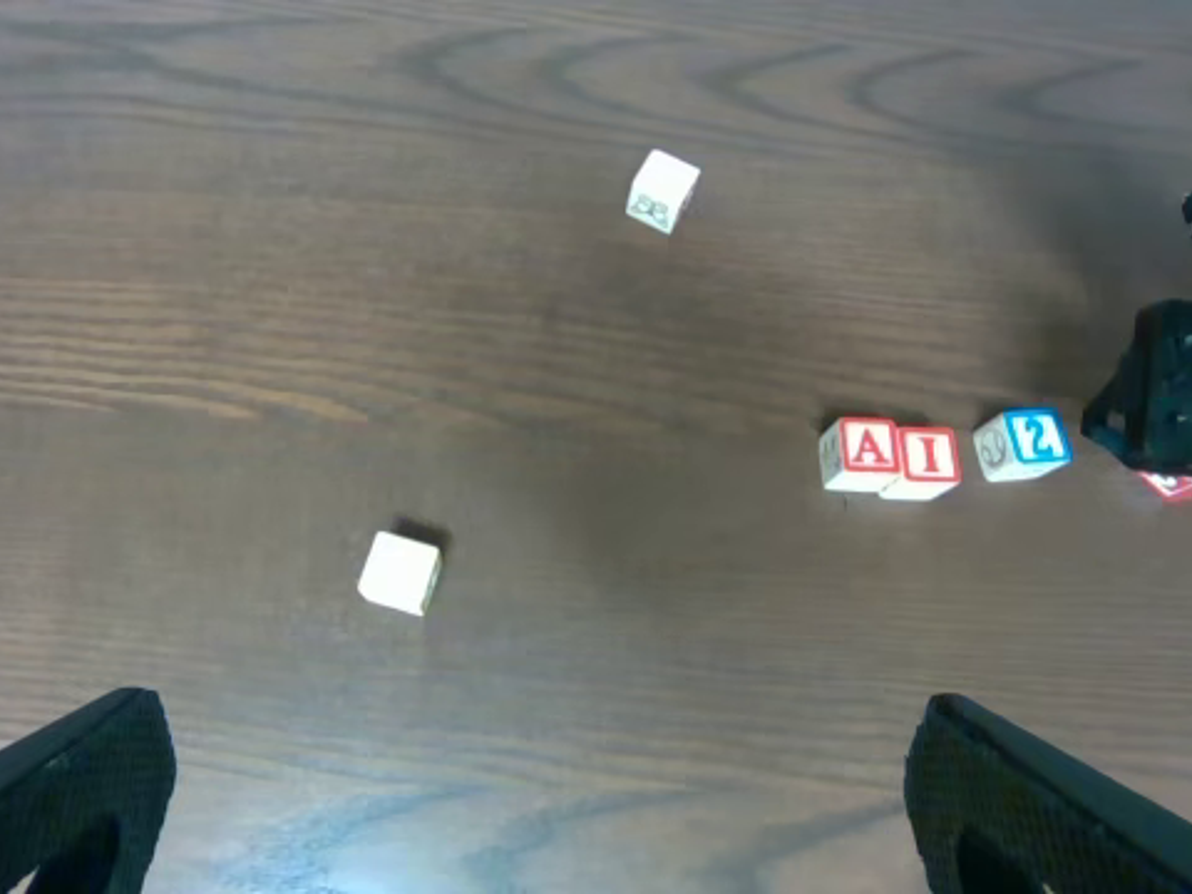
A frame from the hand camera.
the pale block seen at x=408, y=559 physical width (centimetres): 3.2
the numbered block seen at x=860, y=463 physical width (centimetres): 3.7
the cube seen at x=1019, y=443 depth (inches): 16.2
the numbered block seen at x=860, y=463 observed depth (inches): 16.0
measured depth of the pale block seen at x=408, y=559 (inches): 15.1
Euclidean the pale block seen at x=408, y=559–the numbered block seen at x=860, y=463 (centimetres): 23.0
